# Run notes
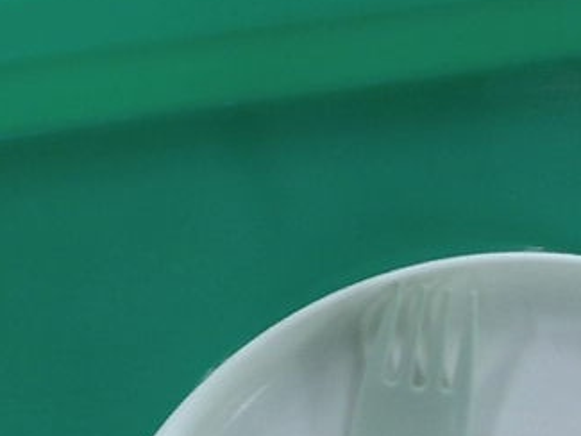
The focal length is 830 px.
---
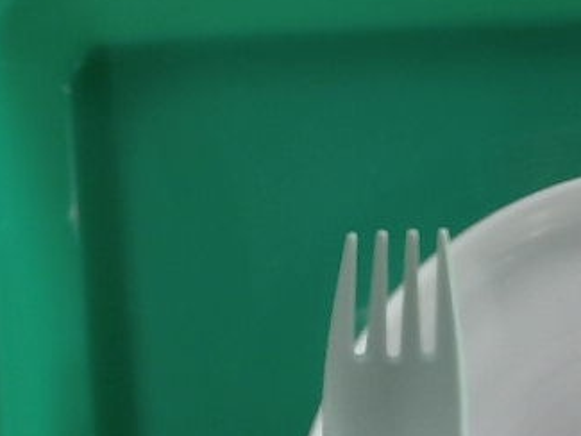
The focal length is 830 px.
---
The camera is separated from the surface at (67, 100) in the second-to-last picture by nineteen centimetres.
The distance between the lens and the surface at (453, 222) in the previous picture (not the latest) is nineteen centimetres.
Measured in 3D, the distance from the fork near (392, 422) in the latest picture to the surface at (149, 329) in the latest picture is eight centimetres.
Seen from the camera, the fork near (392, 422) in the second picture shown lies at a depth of fifteen centimetres.
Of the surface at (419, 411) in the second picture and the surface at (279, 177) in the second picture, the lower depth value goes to the surface at (419, 411) in the second picture.
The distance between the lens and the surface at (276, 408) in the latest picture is twenty-one centimetres.
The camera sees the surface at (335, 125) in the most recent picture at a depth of twenty-one centimetres.
